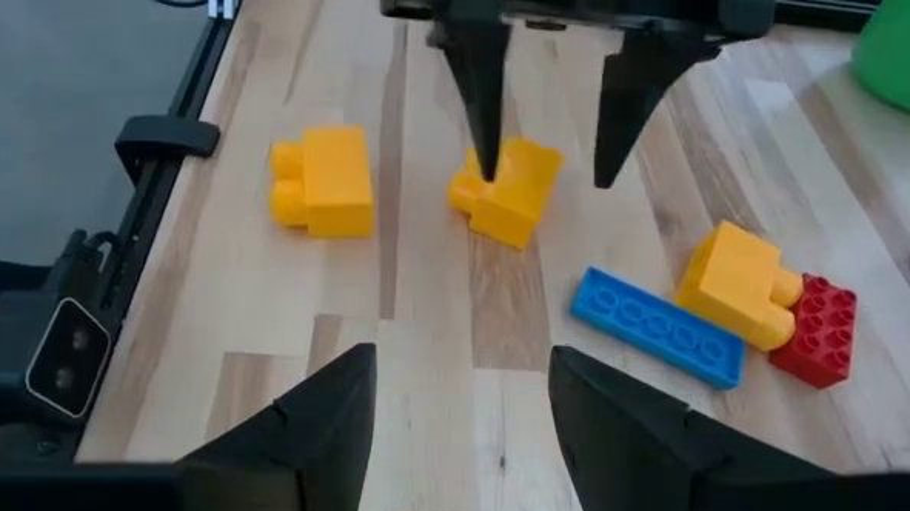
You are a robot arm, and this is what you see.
Input: If the camera were pointing due south, would the blue block at (621, 308) be west or east of the red block at (812, 356)?
Output: east
Input: Suppose someone rolled the blue block at (621, 308) directly at the red block at (812, 356). Would it head toward the right or left of the photo?
Output: right
Input: If you cut the picture in two and binned the half with the yellow block at (736, 290), which half, right or left, did you bin?
Output: right
